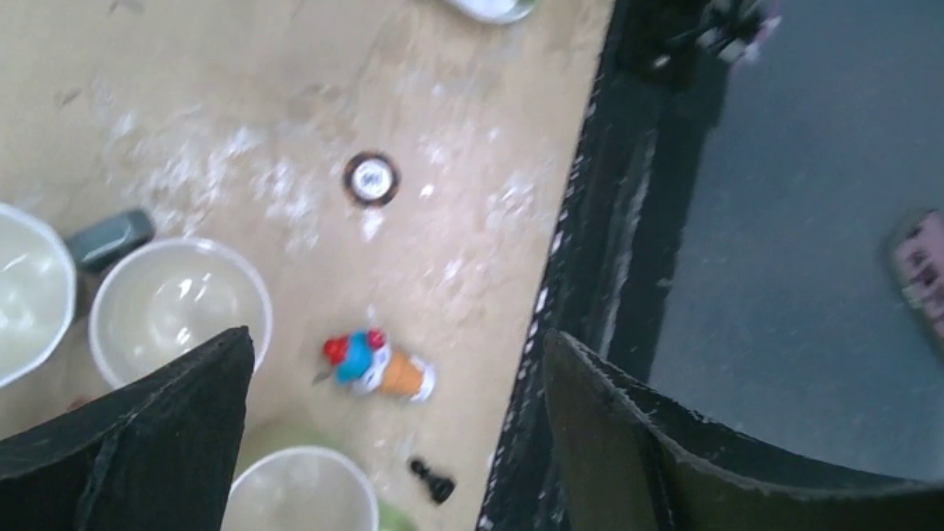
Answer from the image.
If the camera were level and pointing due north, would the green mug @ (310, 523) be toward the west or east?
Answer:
west
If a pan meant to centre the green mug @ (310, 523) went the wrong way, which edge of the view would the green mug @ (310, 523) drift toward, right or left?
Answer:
left
